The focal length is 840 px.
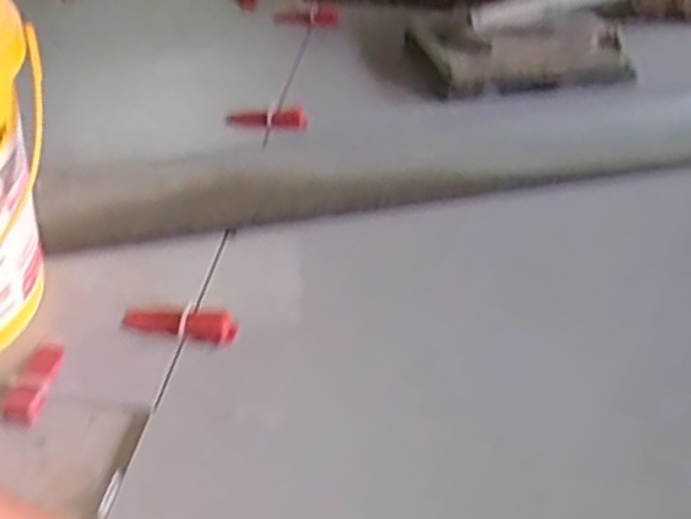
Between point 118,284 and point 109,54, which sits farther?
point 109,54

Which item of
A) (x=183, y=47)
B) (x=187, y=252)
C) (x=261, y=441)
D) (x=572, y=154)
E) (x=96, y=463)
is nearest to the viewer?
(x=96, y=463)

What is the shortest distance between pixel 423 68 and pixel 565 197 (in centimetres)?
23.9

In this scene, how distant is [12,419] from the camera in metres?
0.552

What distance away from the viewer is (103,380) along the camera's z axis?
592 mm

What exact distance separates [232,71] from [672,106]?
0.875 m

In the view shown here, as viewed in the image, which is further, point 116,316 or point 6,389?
point 116,316

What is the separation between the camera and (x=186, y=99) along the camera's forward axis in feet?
5.428

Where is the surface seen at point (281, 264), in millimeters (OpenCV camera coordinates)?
(-56, 4, 743)

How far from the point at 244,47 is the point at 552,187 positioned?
0.802 m

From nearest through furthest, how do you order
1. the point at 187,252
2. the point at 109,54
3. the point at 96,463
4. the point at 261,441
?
1. the point at 96,463
2. the point at 261,441
3. the point at 187,252
4. the point at 109,54

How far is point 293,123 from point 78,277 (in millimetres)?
286

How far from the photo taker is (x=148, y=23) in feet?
5.484

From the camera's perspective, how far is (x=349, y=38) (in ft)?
3.513

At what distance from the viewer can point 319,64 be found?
114.0cm

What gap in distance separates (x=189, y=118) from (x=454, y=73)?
2.776ft

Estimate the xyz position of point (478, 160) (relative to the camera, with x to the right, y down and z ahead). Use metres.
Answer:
(0.155, -0.116, 1.002)

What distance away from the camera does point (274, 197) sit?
2.554ft

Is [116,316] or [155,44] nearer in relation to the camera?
[116,316]

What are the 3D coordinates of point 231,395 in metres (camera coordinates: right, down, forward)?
(-0.086, 0.101, 0.628)

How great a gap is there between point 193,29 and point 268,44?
0.198 m

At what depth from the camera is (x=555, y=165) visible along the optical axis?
85.7 cm

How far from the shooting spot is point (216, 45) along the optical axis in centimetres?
153.1
